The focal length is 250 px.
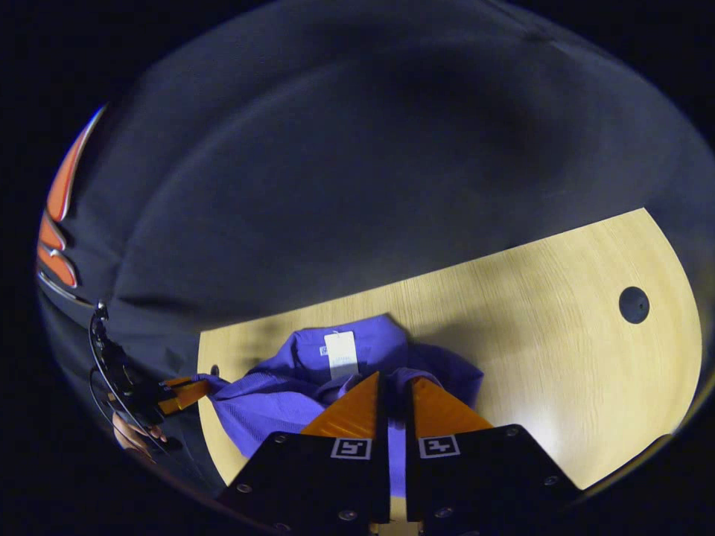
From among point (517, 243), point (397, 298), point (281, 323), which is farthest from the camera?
point (281, 323)

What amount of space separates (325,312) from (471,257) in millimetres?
259

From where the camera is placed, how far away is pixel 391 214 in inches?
7.63

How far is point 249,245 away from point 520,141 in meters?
0.244

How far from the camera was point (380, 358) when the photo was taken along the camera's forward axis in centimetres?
30.6

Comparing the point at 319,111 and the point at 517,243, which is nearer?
the point at 319,111

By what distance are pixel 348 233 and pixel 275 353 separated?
33.8 centimetres

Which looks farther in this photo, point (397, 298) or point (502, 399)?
point (397, 298)

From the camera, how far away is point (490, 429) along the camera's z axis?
0.195ft

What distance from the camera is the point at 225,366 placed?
0.480m

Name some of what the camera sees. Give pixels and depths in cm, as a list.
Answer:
- tag (340, 353): 34.1 cm
- table (548, 357): 20.2 cm

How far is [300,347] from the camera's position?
15.03 inches

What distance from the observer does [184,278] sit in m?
0.251

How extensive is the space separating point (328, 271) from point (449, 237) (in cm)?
15.0

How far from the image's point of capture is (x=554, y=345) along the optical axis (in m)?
0.205

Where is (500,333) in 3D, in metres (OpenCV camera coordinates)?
(0.179, 0.095, 0.253)

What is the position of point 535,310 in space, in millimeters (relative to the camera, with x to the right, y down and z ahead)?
(228, 61, 242)

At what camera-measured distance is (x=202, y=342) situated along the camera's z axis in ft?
1.926
